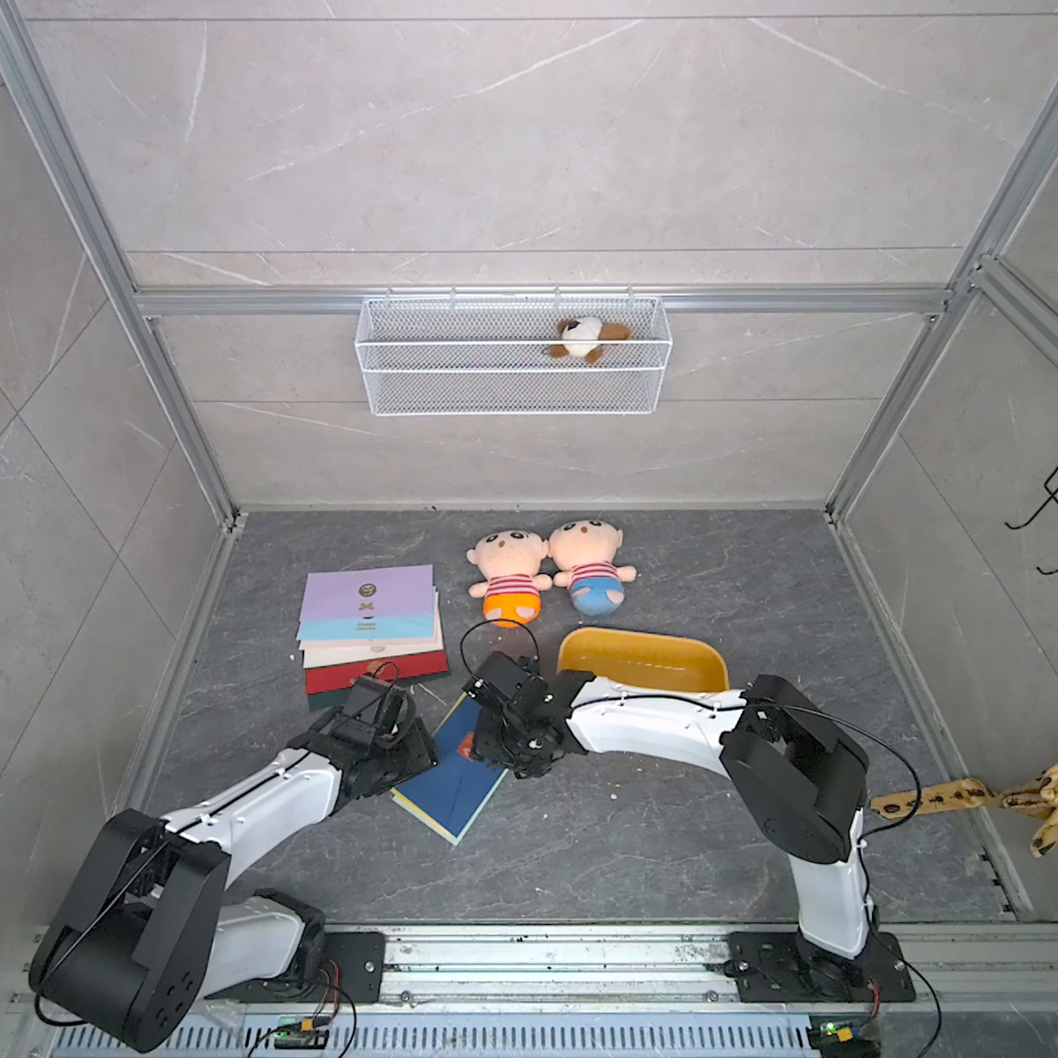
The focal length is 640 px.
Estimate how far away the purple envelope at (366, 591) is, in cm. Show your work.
True span ≈ 22.5 cm
Edges: (300, 595), (431, 587)
Apparent span = sqrt((431 - 300)^2 + (595 - 587)^2) = 131 px
Distance from the camera = focal length * true span / apparent span = 640 * 22.5 / 131 = 109.9 cm
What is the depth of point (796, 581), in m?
1.124
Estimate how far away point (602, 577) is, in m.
1.040
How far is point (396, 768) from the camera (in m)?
0.779
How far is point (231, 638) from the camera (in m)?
1.049
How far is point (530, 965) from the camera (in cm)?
76.1
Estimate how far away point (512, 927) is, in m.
0.794
